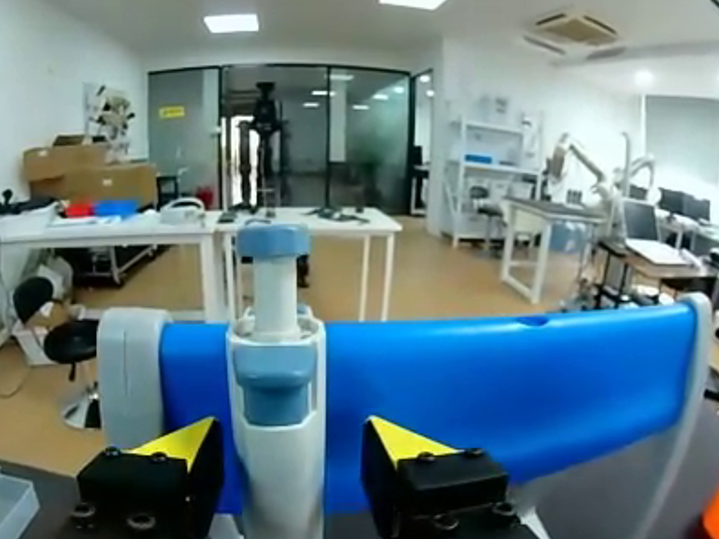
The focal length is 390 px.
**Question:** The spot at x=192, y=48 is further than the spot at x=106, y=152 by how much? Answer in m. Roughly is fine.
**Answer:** Behind the spot at x=106, y=152, at a greater camera distance, sits the spot at x=192, y=48, by 1.4m.

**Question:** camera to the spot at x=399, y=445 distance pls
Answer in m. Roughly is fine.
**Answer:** From the lens, the spot at x=399, y=445 is about 0.1m away.

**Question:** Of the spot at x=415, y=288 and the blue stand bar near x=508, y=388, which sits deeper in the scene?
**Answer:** Ranking the spot at x=415, y=288 and the blue stand bar near x=508, y=388 by depth, the farther comes out as the spot at x=415, y=288.

